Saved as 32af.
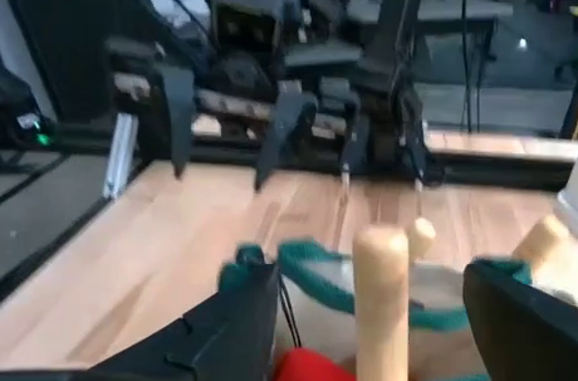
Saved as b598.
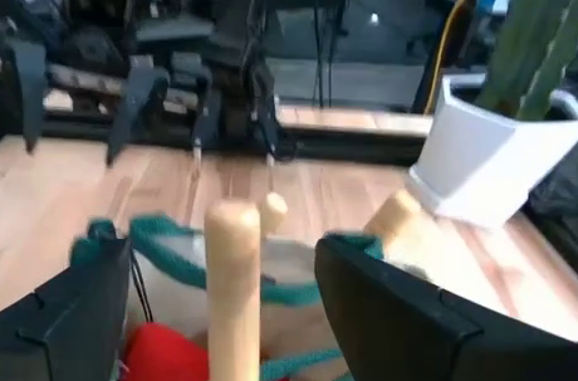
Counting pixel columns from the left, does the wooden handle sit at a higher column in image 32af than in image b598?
Yes
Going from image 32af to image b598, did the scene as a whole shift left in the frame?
Yes
